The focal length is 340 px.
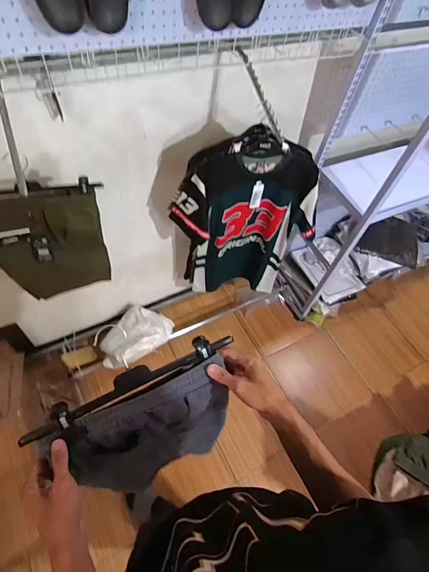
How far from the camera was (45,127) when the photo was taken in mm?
963

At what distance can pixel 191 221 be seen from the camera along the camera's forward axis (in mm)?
1202

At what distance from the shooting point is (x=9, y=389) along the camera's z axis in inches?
52.48

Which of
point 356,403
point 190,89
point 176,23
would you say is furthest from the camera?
point 356,403

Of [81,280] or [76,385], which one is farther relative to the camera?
[76,385]

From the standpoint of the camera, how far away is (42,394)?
1.491 metres

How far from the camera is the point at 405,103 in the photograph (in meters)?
1.201

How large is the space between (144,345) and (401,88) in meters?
1.356

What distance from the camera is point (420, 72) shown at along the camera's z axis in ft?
3.576

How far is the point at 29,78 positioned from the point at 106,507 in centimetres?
141.5

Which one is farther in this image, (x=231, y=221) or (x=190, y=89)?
(x=231, y=221)

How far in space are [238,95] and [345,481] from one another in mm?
1124

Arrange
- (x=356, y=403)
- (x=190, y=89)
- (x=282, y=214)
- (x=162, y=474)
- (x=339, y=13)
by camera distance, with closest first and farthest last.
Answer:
1. (x=339, y=13)
2. (x=190, y=89)
3. (x=282, y=214)
4. (x=162, y=474)
5. (x=356, y=403)

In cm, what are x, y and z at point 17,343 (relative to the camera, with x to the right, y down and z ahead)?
(-82.6, 23.9, 142.1)

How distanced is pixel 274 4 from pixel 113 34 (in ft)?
1.347

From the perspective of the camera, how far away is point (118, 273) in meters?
1.561

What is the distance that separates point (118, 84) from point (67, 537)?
3.476ft

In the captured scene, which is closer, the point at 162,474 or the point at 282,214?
the point at 282,214

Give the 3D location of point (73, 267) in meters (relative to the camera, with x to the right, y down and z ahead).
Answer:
(-0.443, -0.059, 1.067)

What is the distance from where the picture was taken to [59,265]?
104.4 cm

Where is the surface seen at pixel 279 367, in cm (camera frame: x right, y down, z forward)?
(33.3, 41.4, 172.7)

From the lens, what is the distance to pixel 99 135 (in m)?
1.066

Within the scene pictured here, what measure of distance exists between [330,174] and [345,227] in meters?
0.461
